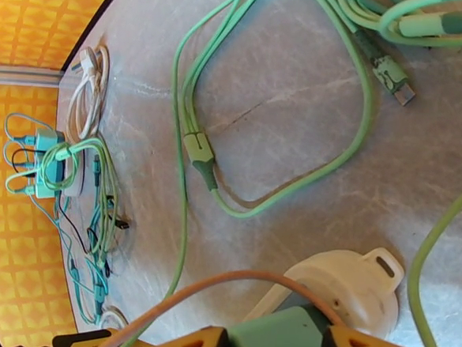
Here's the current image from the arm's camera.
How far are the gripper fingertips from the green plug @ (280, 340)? Close to 0.7 cm.
